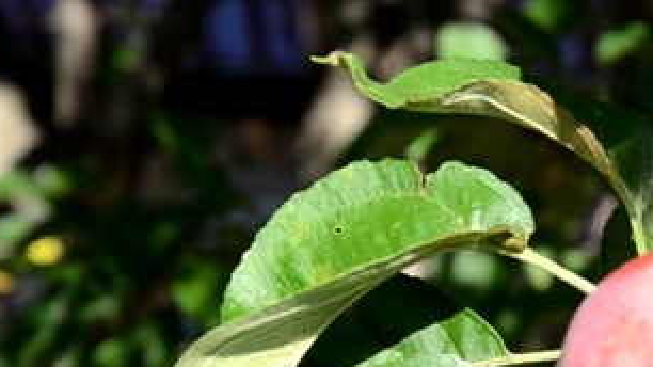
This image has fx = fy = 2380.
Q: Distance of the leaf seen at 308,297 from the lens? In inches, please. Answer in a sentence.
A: The leaf seen at 308,297 appears at a camera distance of 17.9 in.
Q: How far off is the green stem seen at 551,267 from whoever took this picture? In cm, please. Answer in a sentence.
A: Relative to the camera, the green stem seen at 551,267 sits at a depth of 48.8 cm.
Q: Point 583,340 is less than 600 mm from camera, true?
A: yes
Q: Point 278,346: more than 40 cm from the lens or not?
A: yes
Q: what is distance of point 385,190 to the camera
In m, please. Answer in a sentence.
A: The depth of point 385,190 is 0.488 m.
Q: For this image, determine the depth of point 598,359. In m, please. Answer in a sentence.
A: The estimated depth of point 598,359 from the camera is 0.421 m.
